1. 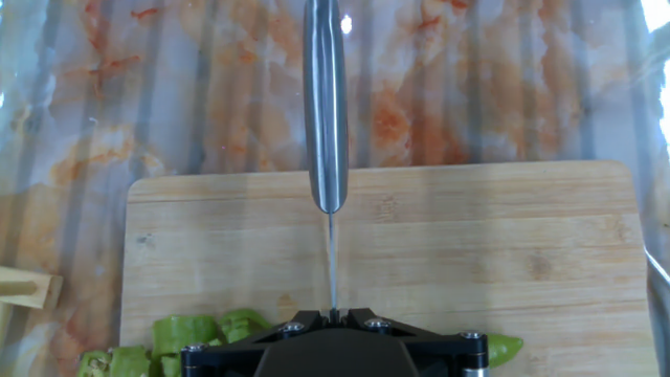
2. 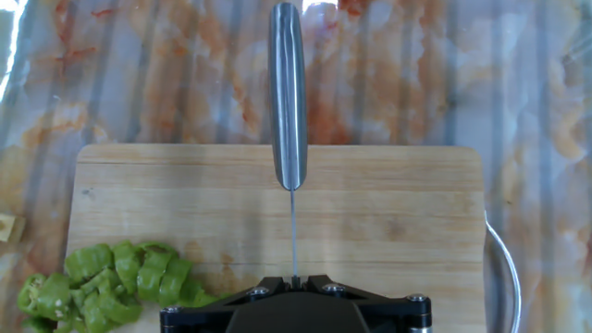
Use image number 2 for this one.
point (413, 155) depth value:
34.7 cm
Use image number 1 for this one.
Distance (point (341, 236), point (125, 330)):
14.8 cm
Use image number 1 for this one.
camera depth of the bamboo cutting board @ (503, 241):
31.0 cm
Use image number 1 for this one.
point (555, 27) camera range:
36.3 cm
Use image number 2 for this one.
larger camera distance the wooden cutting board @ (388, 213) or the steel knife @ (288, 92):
the wooden cutting board
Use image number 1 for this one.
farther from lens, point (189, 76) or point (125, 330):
point (189, 76)
